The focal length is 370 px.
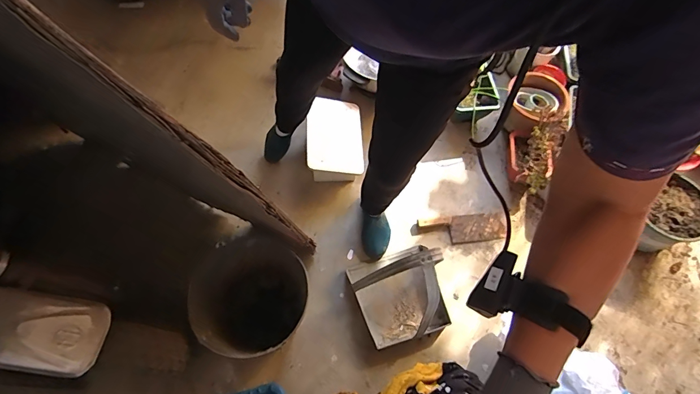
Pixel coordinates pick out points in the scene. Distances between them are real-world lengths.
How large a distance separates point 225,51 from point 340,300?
3.729 ft

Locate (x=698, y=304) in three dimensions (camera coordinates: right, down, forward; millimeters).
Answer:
(1159, 358, 1247)

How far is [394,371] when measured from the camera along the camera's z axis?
1086mm

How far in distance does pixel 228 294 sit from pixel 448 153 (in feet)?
3.042

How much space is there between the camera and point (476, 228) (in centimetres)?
129.5

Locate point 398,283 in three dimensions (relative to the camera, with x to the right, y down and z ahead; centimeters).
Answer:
(15.3, 27.5, 118.8)

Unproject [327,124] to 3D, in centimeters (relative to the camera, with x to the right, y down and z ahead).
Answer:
(-8.2, -26.1, 134.6)

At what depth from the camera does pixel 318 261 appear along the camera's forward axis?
1223 mm

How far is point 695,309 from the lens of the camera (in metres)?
1.238

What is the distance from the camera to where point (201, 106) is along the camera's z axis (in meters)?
1.492

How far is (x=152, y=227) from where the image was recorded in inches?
47.24

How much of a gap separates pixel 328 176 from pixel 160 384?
31.01 inches

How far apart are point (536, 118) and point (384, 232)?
0.678 m

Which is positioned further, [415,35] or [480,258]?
[480,258]

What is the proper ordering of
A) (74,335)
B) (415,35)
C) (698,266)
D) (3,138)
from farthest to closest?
(698,266), (3,138), (74,335), (415,35)

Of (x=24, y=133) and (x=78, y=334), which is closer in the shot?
(x=78, y=334)

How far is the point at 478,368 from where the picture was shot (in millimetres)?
1101

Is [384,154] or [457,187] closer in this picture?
[384,154]

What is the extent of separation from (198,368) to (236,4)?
951 millimetres

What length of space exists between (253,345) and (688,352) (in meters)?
1.316

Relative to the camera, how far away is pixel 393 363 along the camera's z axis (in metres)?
1.100

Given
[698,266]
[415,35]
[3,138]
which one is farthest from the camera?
[698,266]

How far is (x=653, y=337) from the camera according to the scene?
117.3 cm
